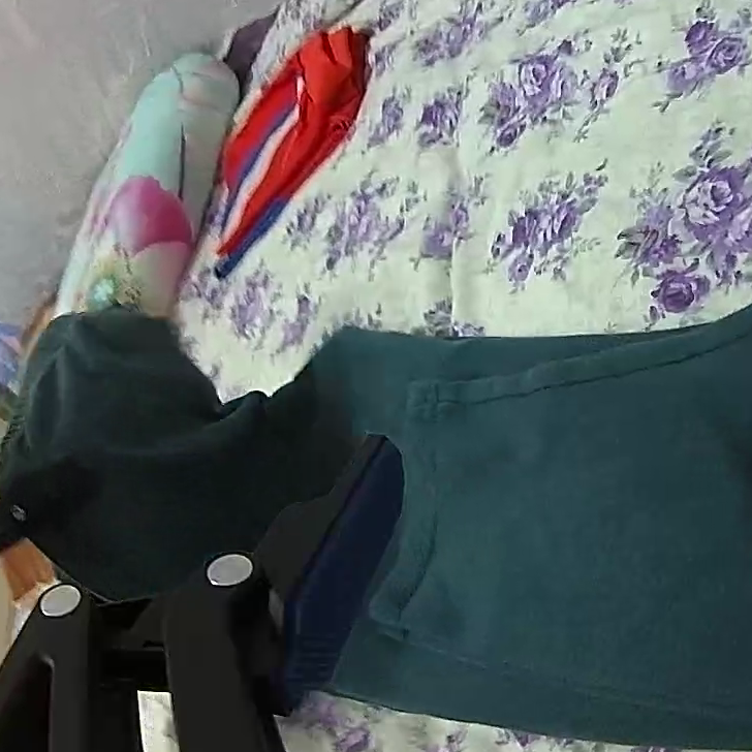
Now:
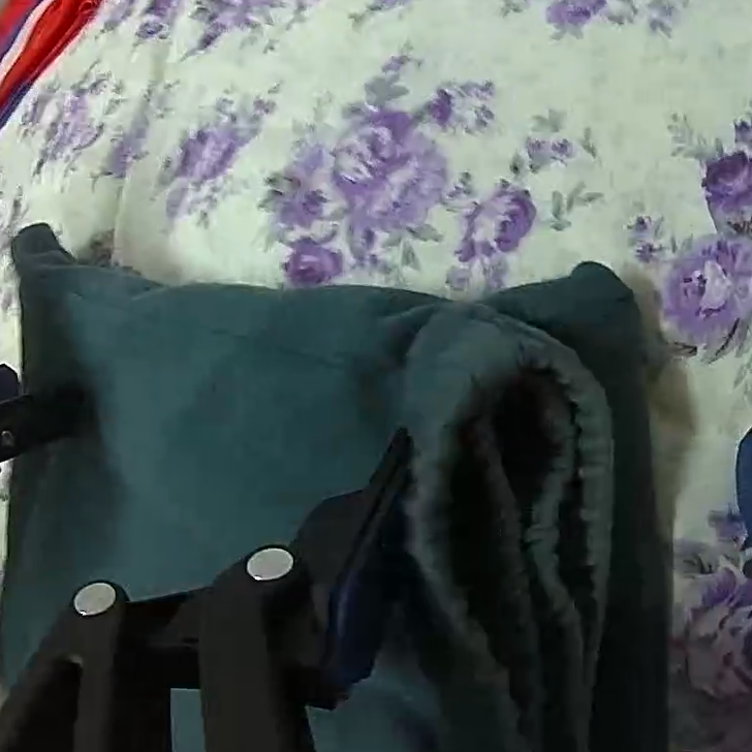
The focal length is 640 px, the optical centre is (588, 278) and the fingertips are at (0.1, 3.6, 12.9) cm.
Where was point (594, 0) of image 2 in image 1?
out of view
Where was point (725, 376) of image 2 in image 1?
out of view
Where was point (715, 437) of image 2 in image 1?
out of view
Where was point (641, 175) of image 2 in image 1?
out of view
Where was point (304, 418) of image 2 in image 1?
[728, 404]
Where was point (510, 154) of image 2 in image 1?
out of view
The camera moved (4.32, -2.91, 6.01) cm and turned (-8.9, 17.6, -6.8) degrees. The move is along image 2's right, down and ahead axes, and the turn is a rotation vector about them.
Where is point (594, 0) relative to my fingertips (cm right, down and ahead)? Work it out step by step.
Same point in image 1: out of view, so can't triangulate
Estimated depth: about 17.4 cm
Right of the camera: about 0.2 cm
Down from the camera: about -8.1 cm
Offset = (right, down, depth) - fingertips = (0.2, -8.1, 17.4) - (0.1, 3.6, 12.9) = (0.1, -11.7, 4.5) cm
Between the fingers? no
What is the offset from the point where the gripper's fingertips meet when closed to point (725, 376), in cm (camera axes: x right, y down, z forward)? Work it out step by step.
Same point in image 1: out of view, so can't triangulate
Estimated depth: about 12.6 cm
Right of the camera = (x - centre x) * depth / focal length = (725 - 588) * 12.6 / 640 = 2.7 cm
Down from the camera = (y - centre y) * depth / focal length = (376 - 278) * 12.6 / 640 = 1.9 cm
Offset = (right, down, depth) - fingertips = (2.7, 1.9, 12.6) - (0.1, 3.6, 12.9) = (2.6, -1.7, -0.3) cm
Between the fingers? maybe
